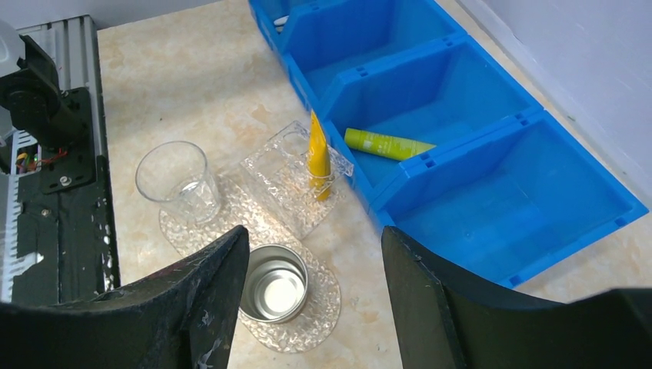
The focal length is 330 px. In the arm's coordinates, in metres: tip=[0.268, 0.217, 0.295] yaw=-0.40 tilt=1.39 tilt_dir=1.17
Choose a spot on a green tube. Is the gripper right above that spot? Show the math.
Green tube: pixel (394, 147)
Where the gripper would land: (316, 322)
Error right in the picture ≈ 0.110 m
Error up in the picture ≈ 0.231 m
Picture right, in the arm's axes = (cos(yaw), sin(yaw)) = (cos(-0.40), sin(-0.40)) = (0.921, -0.389)
Picture up, in the arm's axes = (-sin(yaw), cos(yaw)) = (0.389, 0.921)
Move = error right × picture right + error up × picture up = 0.110 × (0.921, -0.389) + 0.231 × (0.389, 0.921) = (0.191, 0.170) m
Goal = tip + move = (0.268, 0.217) + (0.191, 0.170) = (0.459, 0.387) m
Distance to move = √(0.191² + 0.170²) = 0.256 m
Lined up (within 0.02 m)? 0.256 ≥ 0.02, so no
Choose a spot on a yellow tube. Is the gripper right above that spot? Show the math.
Yellow tube: pixel (317, 164)
Where the gripper would land: (316, 322)
Error right in the picture ≈ 0.000 m
Error up in the picture ≈ 0.154 m
Picture right, in the arm's axes = (cos(yaw), sin(yaw)) = (cos(-0.40), sin(-0.40)) = (0.921, -0.389)
Picture up, in the arm's axes = (-sin(yaw), cos(yaw)) = (0.389, 0.921)
Move = error right × picture right + error up × picture up = 0.000 × (0.921, -0.389) + 0.154 × (0.389, 0.921) = (0.060, 0.142) m
Goal = tip + move = (0.268, 0.217) + (0.060, 0.142) = (0.328, 0.359) m
Distance to move = √(0.060² + 0.142²) = 0.154 m
Lined up (within 0.02 m)? 0.154 ≥ 0.02, so no
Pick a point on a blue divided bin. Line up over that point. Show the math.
Blue divided bin: pixel (514, 199)
Where the gripper would land: (316, 322)
Error right in the picture ≈ 0.277 m
Error up in the picture ≈ 0.159 m
Picture right, in the arm's axes = (cos(yaw), sin(yaw)) = (cos(-0.40), sin(-0.40)) = (0.921, -0.389)
Picture up, in the arm's axes = (-sin(yaw), cos(yaw)) = (0.389, 0.921)
Move = error right × picture right + error up × picture up = 0.277 × (0.921, -0.389) + 0.159 × (0.389, 0.921) = (0.317, 0.039) m
Goal = tip + move = (0.268, 0.217) + (0.317, 0.039) = (0.585, 0.256) m
Distance to move = √(0.317² + 0.039²) = 0.319 m
Lined up before moving (within 0.02 m)? 0.319 ≥ 0.02, so no
